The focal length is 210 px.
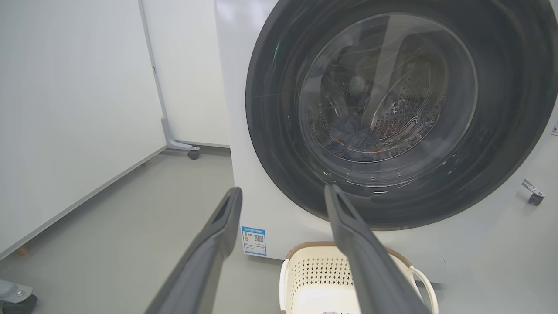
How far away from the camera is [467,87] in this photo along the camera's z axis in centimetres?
34.5

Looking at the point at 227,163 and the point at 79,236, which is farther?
the point at 227,163

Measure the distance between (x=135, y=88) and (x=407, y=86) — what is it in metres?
0.924

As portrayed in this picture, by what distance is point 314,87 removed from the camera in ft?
1.344

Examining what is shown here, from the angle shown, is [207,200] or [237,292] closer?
[237,292]

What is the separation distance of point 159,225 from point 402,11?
0.867 metres

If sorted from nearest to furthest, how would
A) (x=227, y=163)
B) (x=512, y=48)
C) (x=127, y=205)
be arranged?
(x=512, y=48), (x=127, y=205), (x=227, y=163)

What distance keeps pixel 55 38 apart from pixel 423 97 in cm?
90.3

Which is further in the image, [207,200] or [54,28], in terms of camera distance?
[207,200]

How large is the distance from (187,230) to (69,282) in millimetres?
322

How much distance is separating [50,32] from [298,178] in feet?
2.454

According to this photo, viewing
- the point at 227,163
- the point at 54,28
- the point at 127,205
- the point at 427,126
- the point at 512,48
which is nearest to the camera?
the point at 512,48

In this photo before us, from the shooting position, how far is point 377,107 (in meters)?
0.420

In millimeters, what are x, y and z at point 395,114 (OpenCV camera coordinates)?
(226, -73, 419)

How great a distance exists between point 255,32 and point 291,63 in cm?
8.2

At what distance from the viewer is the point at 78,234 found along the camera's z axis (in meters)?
0.685

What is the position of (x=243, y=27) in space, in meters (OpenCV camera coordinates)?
(-0.062, -0.217, 0.371)

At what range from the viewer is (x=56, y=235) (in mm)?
674

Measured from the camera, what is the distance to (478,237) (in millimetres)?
451

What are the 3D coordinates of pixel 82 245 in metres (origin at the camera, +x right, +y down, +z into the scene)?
(-0.619, 0.291, 0.649)

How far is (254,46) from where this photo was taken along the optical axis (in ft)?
1.194

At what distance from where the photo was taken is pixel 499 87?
0.313 metres

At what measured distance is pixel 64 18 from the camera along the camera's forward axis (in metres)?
0.547
